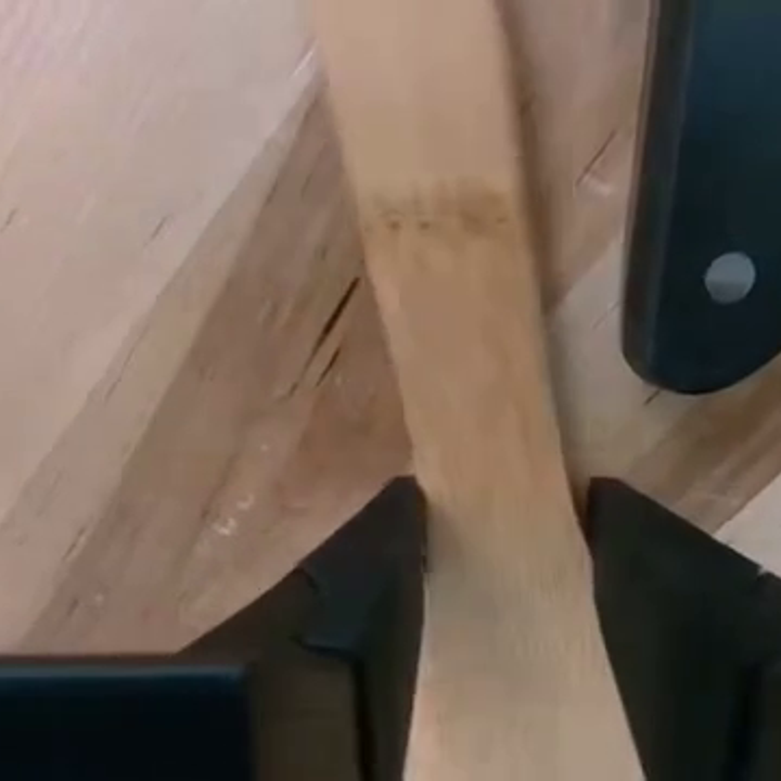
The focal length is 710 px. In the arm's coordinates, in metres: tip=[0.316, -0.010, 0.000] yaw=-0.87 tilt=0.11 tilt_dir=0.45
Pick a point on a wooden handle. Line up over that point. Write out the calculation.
Wooden handle: at (467, 372)
Going straight down, the gripper lands at: (503, 518)
Error right in the picture ~ -0.007 m
Error up in the picture ~ 0.026 m
Picture right, in the arm's axes = (cos(yaw), sin(yaw)) = (cos(-0.87), sin(-0.87)) = (0.645, -0.764)
Picture up, in the arm's axes = (-sin(yaw), cos(yaw)) = (0.764, 0.645)
Move = error right * picture right + error up * picture up = -0.007 * (0.645, -0.764) + 0.026 * (0.764, 0.645) = (0.015, 0.022) m
Goal = tip + move = (0.316, -0.010) + (0.015, 0.022) = (0.331, 0.012) m
Length of the move = sqrt(0.015**2 + 0.022**2) = 0.027 m
Lined up before the move (within 0.02 m)? 0.027 >= 0.02, so no
